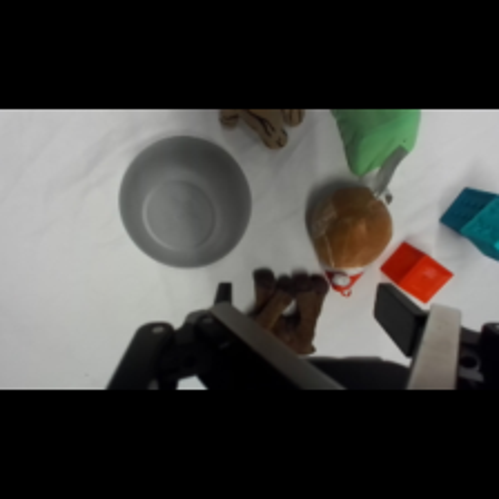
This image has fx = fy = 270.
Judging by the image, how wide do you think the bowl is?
around 15.2 centimetres
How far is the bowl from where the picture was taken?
around 30.3 centimetres
